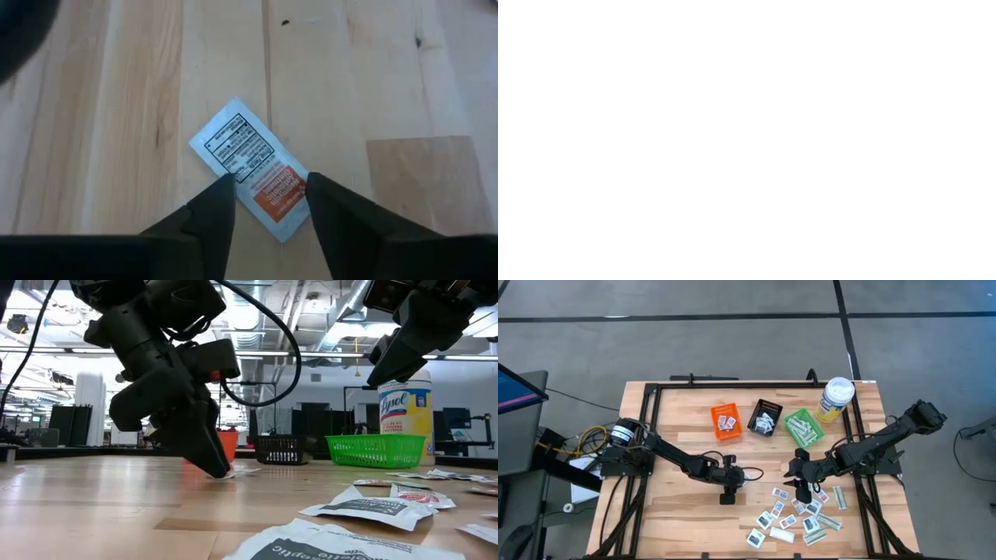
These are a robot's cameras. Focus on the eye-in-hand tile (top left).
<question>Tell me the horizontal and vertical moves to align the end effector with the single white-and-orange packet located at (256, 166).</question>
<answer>left by 8 millimeters / up by 11 millimeters</answer>
